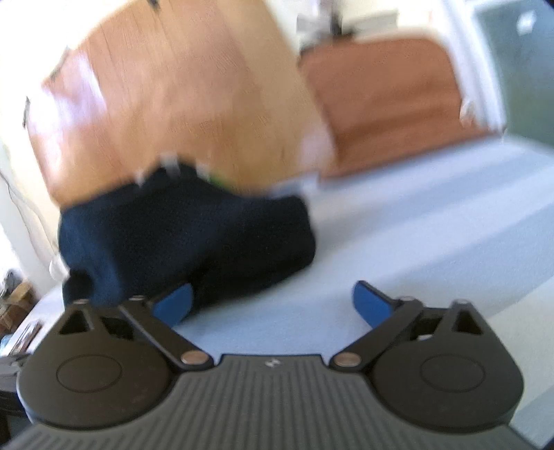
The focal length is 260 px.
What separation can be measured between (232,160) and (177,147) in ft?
0.341

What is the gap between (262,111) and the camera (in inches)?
15.39

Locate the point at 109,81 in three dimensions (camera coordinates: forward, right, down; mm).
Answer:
(368, -317, -279)

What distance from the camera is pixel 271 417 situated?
39mm

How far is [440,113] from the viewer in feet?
1.117

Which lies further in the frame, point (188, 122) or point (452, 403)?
point (188, 122)

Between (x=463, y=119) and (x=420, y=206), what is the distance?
0.290 meters

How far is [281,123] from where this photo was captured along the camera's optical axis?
0.394 m

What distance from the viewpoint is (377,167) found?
1.141 feet

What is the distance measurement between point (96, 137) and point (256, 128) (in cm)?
34.5

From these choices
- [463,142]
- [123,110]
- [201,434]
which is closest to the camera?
[201,434]

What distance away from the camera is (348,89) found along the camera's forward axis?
0.354m

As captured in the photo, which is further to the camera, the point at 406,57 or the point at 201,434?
the point at 406,57

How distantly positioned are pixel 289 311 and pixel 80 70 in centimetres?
60.4

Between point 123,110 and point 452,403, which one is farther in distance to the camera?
point 123,110

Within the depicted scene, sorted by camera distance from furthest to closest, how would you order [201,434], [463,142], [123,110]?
[123,110], [463,142], [201,434]

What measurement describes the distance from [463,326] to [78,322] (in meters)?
0.132

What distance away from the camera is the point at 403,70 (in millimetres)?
331

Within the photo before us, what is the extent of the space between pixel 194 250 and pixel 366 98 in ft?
1.160

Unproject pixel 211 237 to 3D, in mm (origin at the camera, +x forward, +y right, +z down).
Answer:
(154, -38, 7)

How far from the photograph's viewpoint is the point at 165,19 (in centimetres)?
32.7

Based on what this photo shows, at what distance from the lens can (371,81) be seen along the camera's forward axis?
0.344 metres

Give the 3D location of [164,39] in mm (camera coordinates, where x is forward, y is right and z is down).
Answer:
(343, -195, -333)
